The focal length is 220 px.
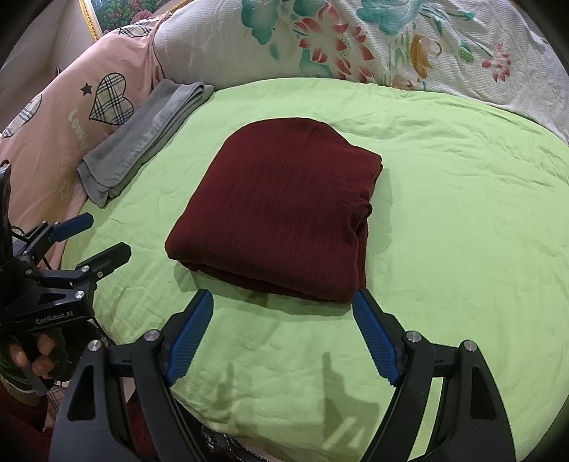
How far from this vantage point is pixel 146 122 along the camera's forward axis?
1.763 feet

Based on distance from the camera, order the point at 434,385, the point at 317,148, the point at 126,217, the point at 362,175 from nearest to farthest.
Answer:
the point at 434,385 → the point at 362,175 → the point at 317,148 → the point at 126,217

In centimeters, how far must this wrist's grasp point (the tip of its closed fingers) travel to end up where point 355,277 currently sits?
9.0

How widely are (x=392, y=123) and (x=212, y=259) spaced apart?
39.5cm

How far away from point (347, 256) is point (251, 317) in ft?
0.39

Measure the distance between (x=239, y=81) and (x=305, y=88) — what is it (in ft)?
0.81

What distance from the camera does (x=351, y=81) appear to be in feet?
1.48

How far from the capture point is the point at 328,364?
176mm

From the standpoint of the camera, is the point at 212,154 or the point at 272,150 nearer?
the point at 272,150

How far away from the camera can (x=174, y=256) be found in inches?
8.89

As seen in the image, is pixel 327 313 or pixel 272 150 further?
pixel 272 150

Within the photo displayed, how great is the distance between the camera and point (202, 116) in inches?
20.97

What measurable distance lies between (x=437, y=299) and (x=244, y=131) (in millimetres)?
339

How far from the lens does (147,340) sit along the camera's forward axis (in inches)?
2.73

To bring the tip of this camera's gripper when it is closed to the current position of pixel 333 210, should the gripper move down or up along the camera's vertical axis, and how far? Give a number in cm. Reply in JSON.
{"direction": "up", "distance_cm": 6.2}

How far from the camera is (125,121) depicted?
567 millimetres

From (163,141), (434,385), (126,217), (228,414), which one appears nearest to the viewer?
(434,385)

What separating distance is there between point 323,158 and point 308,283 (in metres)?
0.17

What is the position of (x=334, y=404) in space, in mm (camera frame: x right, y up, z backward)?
(47, -154, -151)

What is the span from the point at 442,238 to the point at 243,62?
67.8cm

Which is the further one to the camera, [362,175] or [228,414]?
[362,175]

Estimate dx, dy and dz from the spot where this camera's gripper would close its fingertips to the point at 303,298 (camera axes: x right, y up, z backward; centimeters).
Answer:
(2.1, -3.0, -9.3)

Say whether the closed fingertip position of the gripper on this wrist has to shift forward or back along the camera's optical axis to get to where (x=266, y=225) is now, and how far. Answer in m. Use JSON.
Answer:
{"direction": "forward", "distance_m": 0.079}

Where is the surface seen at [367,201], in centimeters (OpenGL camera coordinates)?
(8.9, 3.6, -21.6)

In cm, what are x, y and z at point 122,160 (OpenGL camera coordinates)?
(-44.3, 20.9, -45.9)

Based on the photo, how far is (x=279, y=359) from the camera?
19.1 cm

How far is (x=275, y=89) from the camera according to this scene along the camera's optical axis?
49.5 cm
